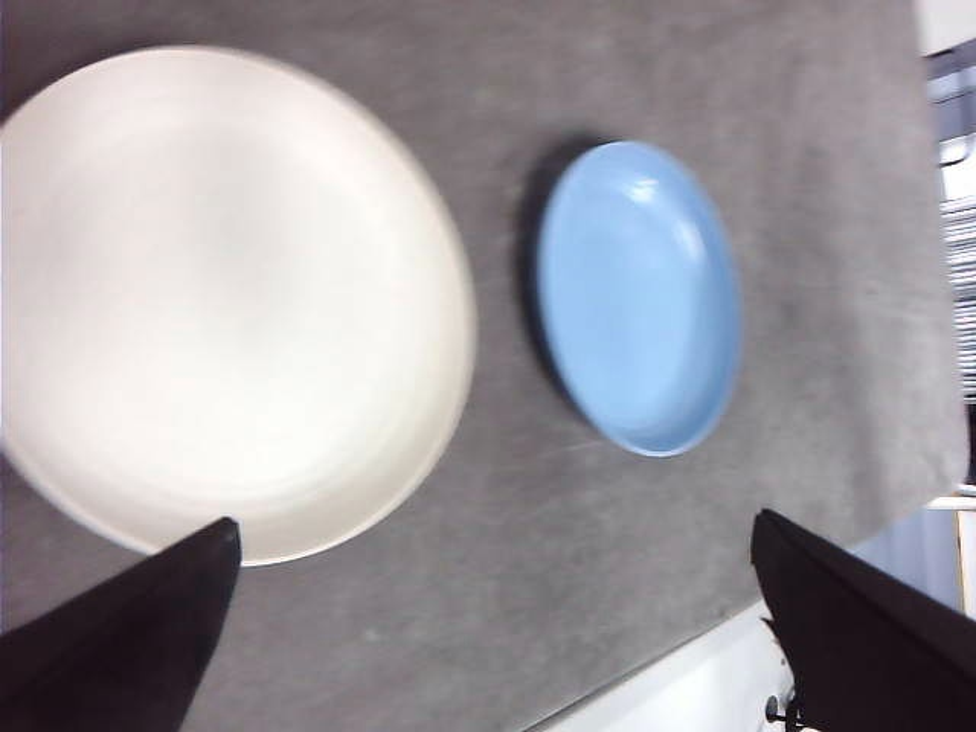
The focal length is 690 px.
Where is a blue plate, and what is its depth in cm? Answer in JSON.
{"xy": [641, 299], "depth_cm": 46.2}
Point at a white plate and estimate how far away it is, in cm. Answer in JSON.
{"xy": [214, 288], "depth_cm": 28.5}
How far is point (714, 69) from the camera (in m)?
0.564
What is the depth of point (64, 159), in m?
0.247
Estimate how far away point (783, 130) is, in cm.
63.2
